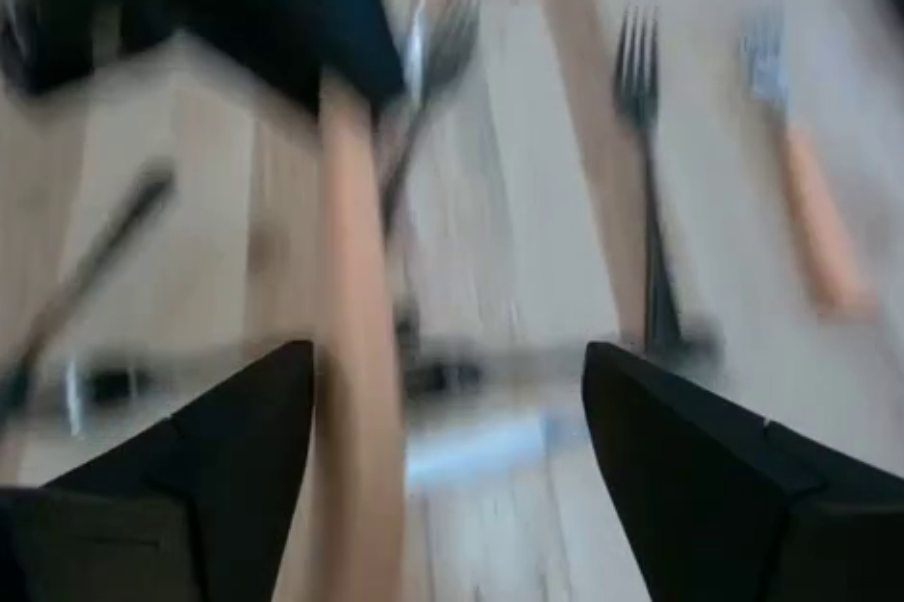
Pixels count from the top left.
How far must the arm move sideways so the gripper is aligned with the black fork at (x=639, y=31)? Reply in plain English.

Seen from the wrist camera, the black fork at (x=639, y=31) is offset from the fingertips by 0.139 m right.

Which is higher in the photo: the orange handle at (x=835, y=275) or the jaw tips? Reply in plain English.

The orange handle at (x=835, y=275) is higher in the photo.

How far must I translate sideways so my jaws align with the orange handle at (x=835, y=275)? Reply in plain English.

Taken left-right from the claw, the orange handle at (x=835, y=275) is located 0.201 m right.

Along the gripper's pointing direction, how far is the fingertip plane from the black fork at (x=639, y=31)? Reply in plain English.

The gripper's remaining advance to be level with the black fork at (x=639, y=31) is 0.310 m.

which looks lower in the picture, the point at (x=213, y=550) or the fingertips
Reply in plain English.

In the picture, the point at (x=213, y=550) appears lower than the fingertips.

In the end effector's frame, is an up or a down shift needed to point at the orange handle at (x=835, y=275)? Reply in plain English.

In the gripper's frame, the vertical direction toward the orange handle at (x=835, y=275) is down.

